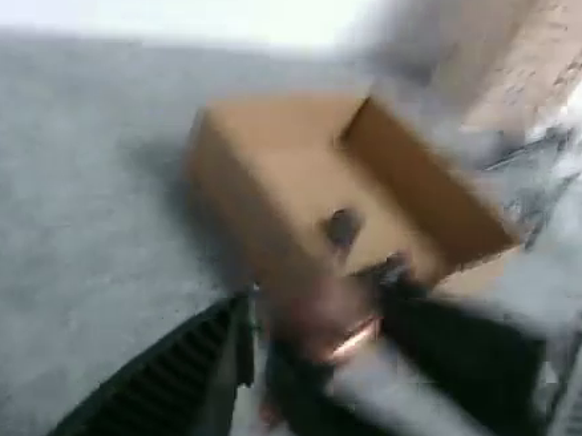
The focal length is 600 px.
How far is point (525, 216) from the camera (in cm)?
48.3
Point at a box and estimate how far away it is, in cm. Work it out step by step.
Position in the image: (278, 162)
Edge pixels: (199, 193), (473, 193)
Size in the image = 473 - 199 = 274 px
Physical size ≈ 17.1 cm
Depth = focal length · physical size / size in the image = 600 · 17.1 / 274 = 37.4 cm
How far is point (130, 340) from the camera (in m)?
0.27
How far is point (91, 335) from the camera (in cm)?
26.7
